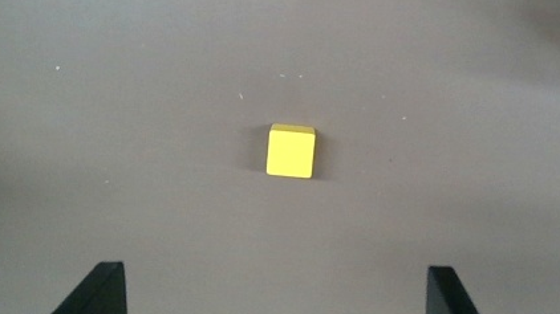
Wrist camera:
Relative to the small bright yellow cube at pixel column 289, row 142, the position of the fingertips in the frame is lower.
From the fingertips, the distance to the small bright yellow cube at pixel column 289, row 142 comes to 395 mm.
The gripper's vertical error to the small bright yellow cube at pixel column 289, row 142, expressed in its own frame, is 41 mm down.
